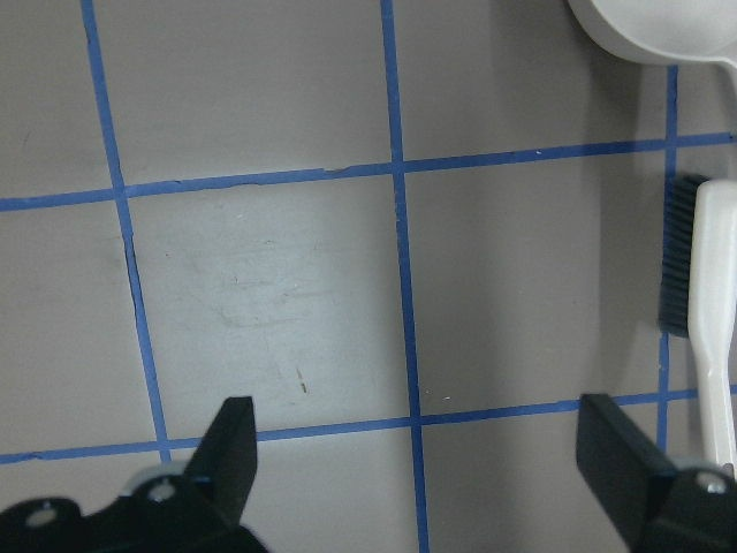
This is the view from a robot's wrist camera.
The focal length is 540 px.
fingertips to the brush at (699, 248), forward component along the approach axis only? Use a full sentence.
Only counting the approach direction, the brush at (699, 248) is forward of the fingertip plane by 29.0 cm.
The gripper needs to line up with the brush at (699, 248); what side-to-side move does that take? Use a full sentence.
The lateral shift required before the jaws line up with the brush at (699, 248) is 24.4 cm to the right.
